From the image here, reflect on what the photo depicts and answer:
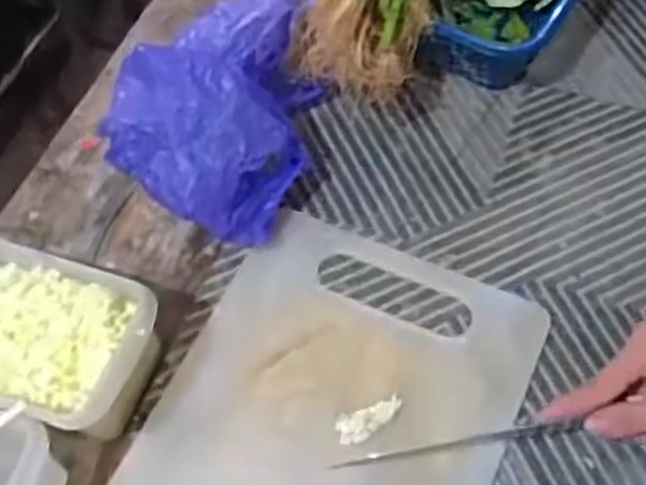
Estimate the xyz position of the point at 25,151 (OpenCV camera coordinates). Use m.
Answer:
(-0.605, -0.190, 1.756)

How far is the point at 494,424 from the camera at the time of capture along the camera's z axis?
610mm

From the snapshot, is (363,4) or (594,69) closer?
(363,4)

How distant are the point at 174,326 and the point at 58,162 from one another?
0.21m

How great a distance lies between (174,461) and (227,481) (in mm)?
41

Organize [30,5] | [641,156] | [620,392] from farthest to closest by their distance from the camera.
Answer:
[30,5], [641,156], [620,392]

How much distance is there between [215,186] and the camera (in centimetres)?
64.0

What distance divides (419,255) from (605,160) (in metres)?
0.19

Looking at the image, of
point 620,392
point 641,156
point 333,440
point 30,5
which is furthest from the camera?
point 30,5

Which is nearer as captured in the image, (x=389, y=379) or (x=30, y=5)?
(x=389, y=379)

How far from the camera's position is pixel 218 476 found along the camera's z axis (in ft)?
2.02

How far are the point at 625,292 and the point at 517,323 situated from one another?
0.309ft

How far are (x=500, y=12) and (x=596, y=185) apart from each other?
20.1 centimetres

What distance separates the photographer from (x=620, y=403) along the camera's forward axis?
0.53 m

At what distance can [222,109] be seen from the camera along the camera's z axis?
2.098 ft

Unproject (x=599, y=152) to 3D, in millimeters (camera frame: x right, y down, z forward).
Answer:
(249, -80, 718)

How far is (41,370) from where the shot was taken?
1.939ft

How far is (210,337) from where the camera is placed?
67.3 cm

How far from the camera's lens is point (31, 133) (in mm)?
1771

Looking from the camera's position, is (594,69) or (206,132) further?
(594,69)

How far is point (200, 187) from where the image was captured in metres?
0.63

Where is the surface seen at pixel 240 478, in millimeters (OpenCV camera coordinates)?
(-57, 167, 615)

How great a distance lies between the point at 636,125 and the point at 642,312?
0.18 m
